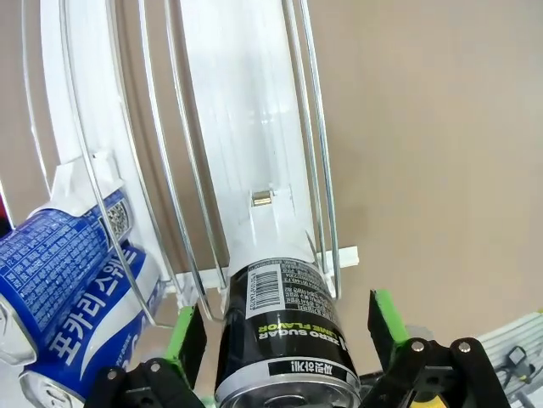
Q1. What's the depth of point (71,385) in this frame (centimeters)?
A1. 10.2 centimeters

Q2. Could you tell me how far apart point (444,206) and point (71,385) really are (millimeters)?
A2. 276 millimeters

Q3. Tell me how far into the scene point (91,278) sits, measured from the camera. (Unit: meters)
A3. 0.146 meters

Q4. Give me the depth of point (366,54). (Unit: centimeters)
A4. 18.3 centimeters

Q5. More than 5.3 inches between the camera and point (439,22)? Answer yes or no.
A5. yes

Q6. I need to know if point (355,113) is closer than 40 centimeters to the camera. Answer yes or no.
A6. yes

